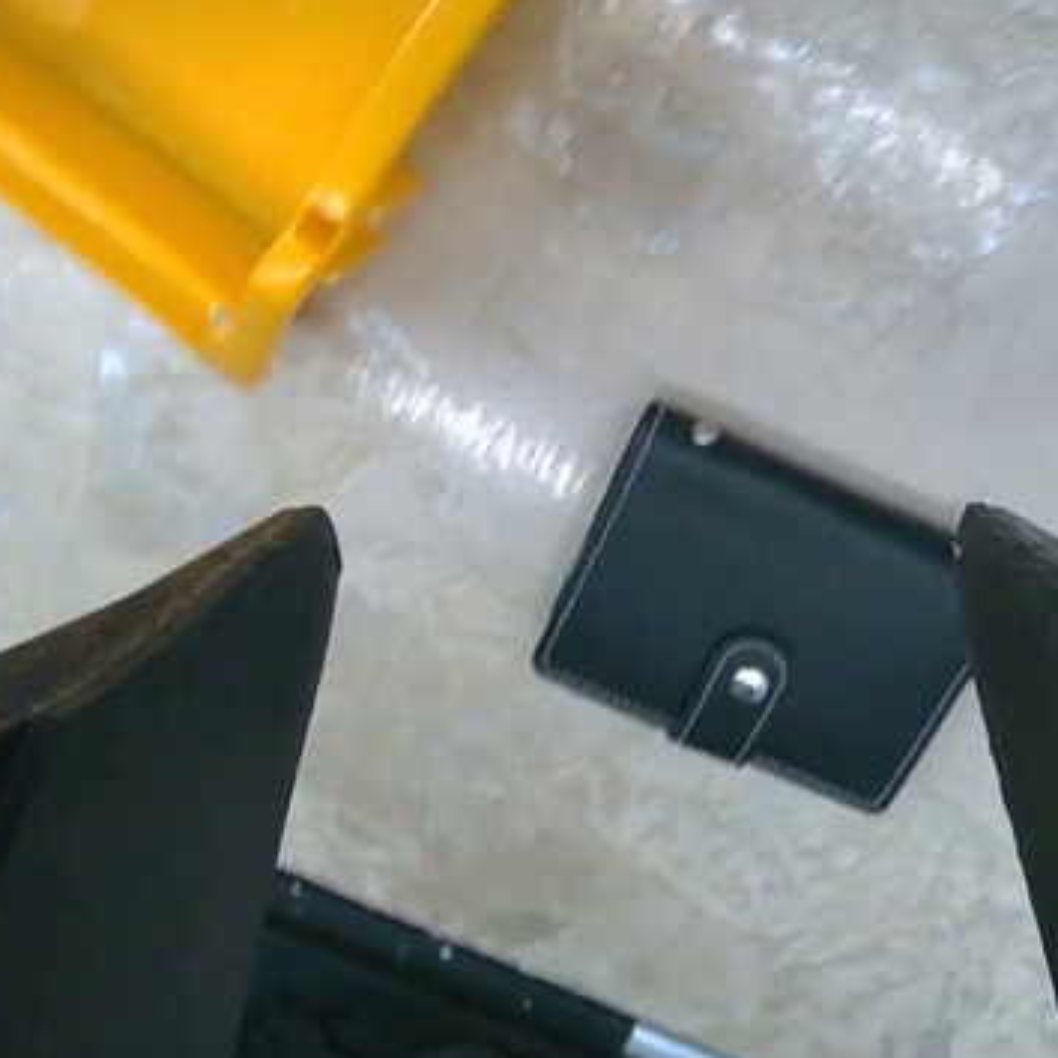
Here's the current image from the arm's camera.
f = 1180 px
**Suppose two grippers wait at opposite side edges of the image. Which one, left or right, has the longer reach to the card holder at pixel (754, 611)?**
left

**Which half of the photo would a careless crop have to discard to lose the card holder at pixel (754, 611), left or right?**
right

